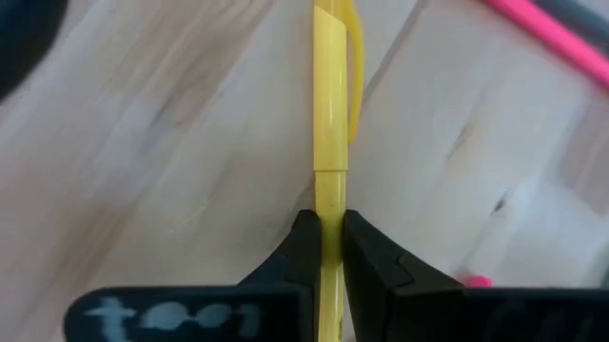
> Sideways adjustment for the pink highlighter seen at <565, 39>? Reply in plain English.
104 millimetres right, roughly.
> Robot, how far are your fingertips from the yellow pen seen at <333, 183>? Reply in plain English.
My estimate: 19 millimetres.
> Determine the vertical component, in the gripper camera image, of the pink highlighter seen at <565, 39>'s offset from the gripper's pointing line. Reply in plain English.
Approximately 65 millimetres up.
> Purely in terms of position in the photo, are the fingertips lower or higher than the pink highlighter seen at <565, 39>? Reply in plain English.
In the photo, the fingertips appear lower than the pink highlighter seen at <565, 39>.
